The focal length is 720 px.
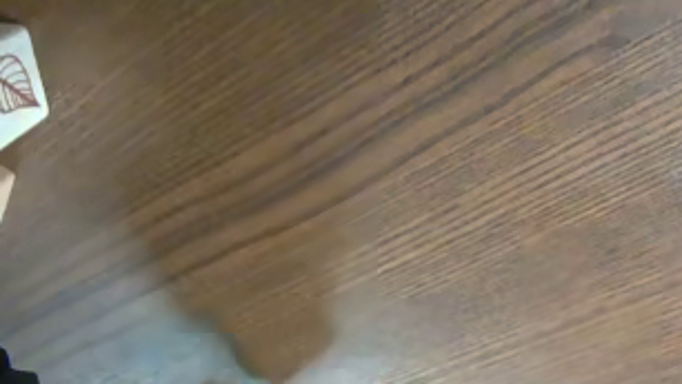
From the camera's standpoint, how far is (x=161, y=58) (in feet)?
0.682

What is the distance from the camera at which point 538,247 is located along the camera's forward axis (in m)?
0.210

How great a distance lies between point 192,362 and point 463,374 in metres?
0.098

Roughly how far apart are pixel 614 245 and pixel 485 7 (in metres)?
0.079

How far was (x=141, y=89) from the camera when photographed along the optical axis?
0.705 feet

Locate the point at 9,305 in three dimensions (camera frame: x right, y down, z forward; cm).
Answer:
(-12.3, 4.2, 27.8)

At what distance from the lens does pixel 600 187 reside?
0.195 meters

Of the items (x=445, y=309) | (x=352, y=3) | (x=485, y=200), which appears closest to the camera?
(x=352, y=3)

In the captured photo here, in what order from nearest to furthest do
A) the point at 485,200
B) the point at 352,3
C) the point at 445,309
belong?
the point at 352,3 < the point at 485,200 < the point at 445,309

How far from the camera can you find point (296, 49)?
196 millimetres

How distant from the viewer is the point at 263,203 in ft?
0.739

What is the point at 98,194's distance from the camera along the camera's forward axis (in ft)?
0.787

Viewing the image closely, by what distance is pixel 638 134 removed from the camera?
0.185 metres

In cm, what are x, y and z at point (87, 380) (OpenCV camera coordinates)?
(-9.7, 7.2, 29.0)

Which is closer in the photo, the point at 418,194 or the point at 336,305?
the point at 418,194

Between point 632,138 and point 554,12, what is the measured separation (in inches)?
1.59

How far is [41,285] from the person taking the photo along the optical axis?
26.8cm

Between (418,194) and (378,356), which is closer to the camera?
(418,194)

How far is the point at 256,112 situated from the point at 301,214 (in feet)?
0.116

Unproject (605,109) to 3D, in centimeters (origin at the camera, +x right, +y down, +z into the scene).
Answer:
(6.9, -2.1, 18.4)

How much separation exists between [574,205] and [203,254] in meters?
0.119

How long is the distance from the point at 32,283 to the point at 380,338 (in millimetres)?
129

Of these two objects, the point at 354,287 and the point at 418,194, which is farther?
the point at 354,287
